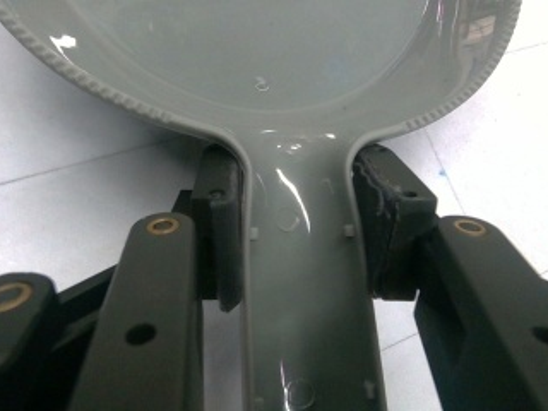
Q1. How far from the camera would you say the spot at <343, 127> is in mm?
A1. I'd estimate 112 millimeters.

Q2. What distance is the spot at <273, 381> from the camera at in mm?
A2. Roughly 80 millimeters.

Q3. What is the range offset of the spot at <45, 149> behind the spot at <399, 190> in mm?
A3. The spot at <45, 149> is 34 millimeters farther back.

